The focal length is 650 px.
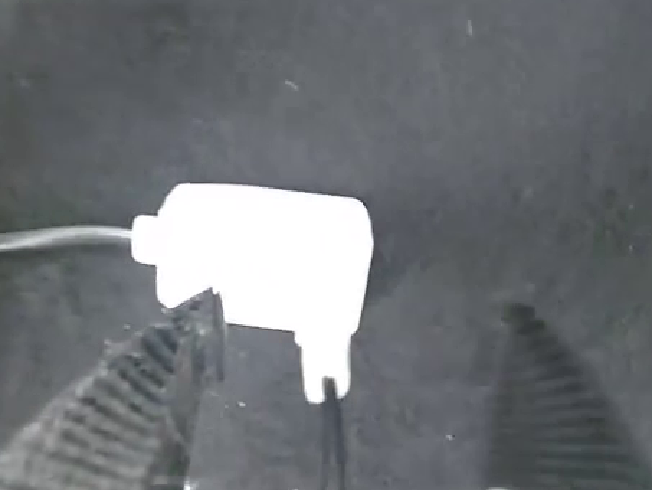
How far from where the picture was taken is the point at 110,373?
10.0 centimetres

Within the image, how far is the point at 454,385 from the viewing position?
184 mm

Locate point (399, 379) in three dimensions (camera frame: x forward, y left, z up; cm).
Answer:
(18.3, -2.0, -3.7)

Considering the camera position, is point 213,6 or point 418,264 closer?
point 213,6

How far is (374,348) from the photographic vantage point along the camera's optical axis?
179 mm

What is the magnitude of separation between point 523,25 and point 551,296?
0.069m

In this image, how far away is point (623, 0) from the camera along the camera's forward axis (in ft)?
0.495

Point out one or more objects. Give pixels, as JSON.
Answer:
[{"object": "thin cord", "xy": [331, 464]}]

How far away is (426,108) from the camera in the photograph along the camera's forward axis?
157 mm

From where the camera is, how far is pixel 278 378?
181 mm

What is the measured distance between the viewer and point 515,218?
168 mm

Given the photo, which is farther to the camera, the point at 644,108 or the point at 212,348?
the point at 644,108

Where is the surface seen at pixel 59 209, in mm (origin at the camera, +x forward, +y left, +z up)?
(161, 68, 9)

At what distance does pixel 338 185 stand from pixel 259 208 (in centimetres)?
2.2

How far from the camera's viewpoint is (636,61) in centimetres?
15.6

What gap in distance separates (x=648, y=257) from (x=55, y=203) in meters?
0.151

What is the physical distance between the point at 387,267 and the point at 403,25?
0.060 metres

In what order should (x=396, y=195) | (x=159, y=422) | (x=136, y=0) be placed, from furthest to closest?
(x=396, y=195) → (x=136, y=0) → (x=159, y=422)
